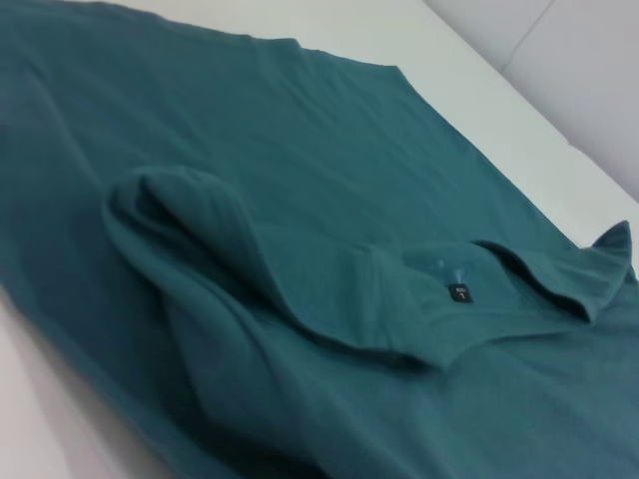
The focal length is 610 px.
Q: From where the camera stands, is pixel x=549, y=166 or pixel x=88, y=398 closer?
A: pixel x=88, y=398
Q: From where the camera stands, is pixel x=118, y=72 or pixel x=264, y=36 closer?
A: pixel x=118, y=72
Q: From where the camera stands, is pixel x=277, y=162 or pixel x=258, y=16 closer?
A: pixel x=277, y=162
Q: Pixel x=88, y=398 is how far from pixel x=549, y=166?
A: ~65.9 centimeters
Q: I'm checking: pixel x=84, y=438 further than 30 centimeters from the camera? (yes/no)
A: no
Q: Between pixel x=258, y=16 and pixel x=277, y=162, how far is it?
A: ~24.3 centimeters
